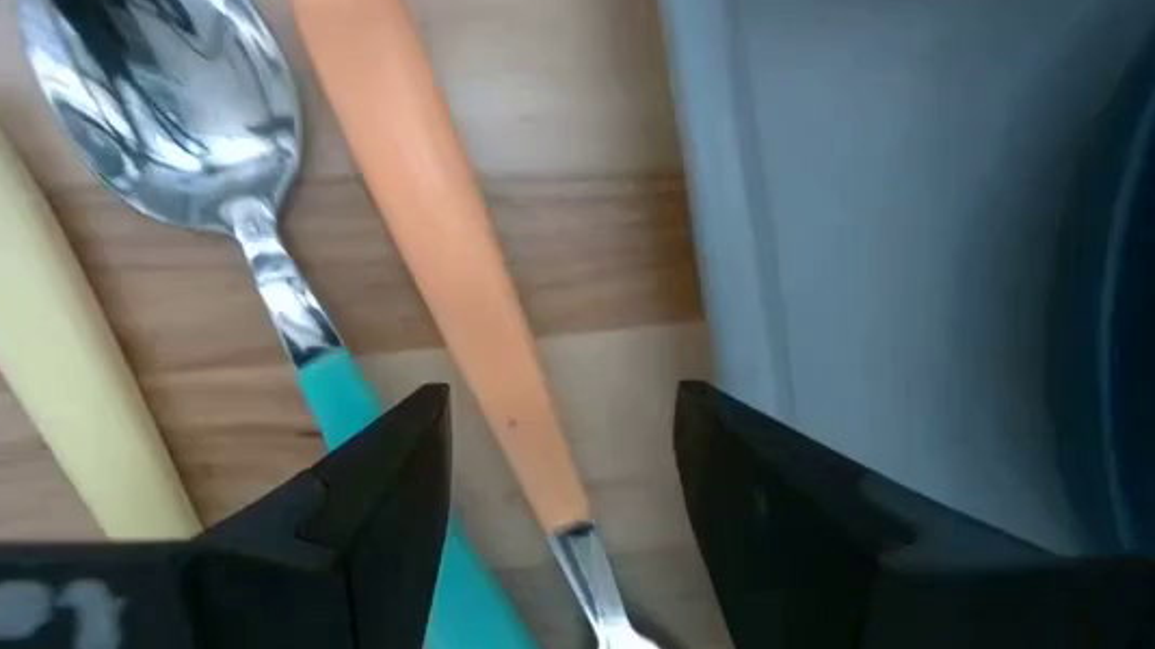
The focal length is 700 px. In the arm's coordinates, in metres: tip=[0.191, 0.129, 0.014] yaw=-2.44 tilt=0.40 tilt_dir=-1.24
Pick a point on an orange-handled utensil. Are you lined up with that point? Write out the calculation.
Orange-handled utensil: pixel (437, 275)
Spot straight below the gripper: (541, 396)
Gap right in the picture: about -0.020 m
Gap up in the picture: about 0.022 m
Picture right, in the arm's axes = (cos(yaw), sin(yaw)) = (cos(-2.44), sin(-2.44)) = (-0.764, -0.645)
Picture up, in the arm's axes = (-sin(yaw), cos(yaw)) = (0.645, -0.764)
Move = gap right * picture right + gap up * picture up = -0.020 * (-0.764, -0.645) + 0.022 * (0.645, -0.764) = (0.029, -0.004) m
Goal = tip + move = (0.191, 0.129) + (0.029, -0.004) = (0.220, 0.125) m
Distance to move = sqrt(0.029^2 + (-0.004)^2) = 0.029 m
Lined up (within 0.02 m)? 0.029 >= 0.02, so no
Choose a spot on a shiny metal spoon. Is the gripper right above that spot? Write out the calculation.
Shiny metal spoon: pixel (165, 46)
Spot straight below the gripper: (541, 396)
Gap right in the picture: about -0.068 m
Gap up in the picture: about 0.062 m
Picture right, in the arm's axes = (cos(yaw), sin(yaw)) = (cos(-2.44), sin(-2.44)) = (-0.764, -0.645)
Picture up, in the arm's axes = (-sin(yaw), cos(yaw)) = (0.645, -0.764)
Move = gap right * picture right + gap up * picture up = -0.068 * (-0.764, -0.645) + 0.062 * (0.645, -0.764) = (0.092, -0.004) m
Goal = tip + move = (0.191, 0.129) + (0.092, -0.004) = (0.283, 0.125) m
Distance to move = sqrt(0.092^2 + (-0.004)^2) = 0.092 m
Lined up (within 0.02 m)? 0.092 >= 0.02, so no
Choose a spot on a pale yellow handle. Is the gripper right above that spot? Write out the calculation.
Pale yellow handle: pixel (16, 297)
Spot straight below the gripper: (541, 396)
Gap right in the picture: about -0.092 m
Gap up in the picture: about 0.018 m
Picture right, in the arm's axes = (cos(yaw), sin(yaw)) = (cos(-2.44), sin(-2.44)) = (-0.764, -0.645)
Picture up, in the arm's axes = (-sin(yaw), cos(yaw)) = (0.645, -0.764)
Move = gap right * picture right + gap up * picture up = -0.092 * (-0.764, -0.645) + 0.018 * (0.645, -0.764) = (0.082, 0.046) m
Goal = tip + move = (0.191, 0.129) + (0.082, 0.046) = (0.273, 0.175) m
Distance to move = sqrt(0.082^2 + 0.046^2) = 0.094 m
Lined up (within 0.02 m)? 0.094 >= 0.02, so no
